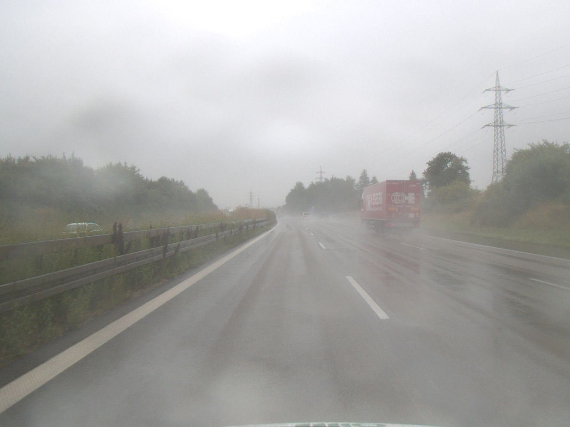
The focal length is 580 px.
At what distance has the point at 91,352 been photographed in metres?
6.59

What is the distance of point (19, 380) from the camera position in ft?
18.4

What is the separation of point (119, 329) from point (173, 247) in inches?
313

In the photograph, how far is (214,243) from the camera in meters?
23.8

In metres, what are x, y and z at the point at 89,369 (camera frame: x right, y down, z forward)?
(-2.00, 1.52, 5.98)

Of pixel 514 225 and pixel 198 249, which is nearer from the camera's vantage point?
pixel 198 249

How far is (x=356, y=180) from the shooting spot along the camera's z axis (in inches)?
1683

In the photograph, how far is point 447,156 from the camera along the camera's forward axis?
4156 centimetres

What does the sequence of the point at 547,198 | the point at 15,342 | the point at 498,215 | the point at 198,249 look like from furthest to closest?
1. the point at 498,215
2. the point at 547,198
3. the point at 198,249
4. the point at 15,342

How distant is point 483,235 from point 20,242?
3774 centimetres

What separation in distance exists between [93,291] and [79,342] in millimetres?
2027

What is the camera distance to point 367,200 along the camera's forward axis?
42.6 meters

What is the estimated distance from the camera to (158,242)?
14567 mm

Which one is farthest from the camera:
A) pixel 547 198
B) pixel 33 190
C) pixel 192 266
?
pixel 33 190

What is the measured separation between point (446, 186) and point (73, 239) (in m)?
35.4

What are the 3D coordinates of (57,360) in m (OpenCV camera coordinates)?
(-2.40, 1.49, 6.21)

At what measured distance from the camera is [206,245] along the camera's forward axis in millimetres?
21587

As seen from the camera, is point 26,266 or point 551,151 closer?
point 26,266

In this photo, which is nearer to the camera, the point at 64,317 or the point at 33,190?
the point at 64,317

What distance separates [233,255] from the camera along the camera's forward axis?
22020 millimetres

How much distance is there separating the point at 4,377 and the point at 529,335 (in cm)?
606

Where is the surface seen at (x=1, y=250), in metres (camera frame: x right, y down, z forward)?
(-3.51, 0.44, 7.29)

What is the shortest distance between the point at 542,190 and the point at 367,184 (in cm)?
1404
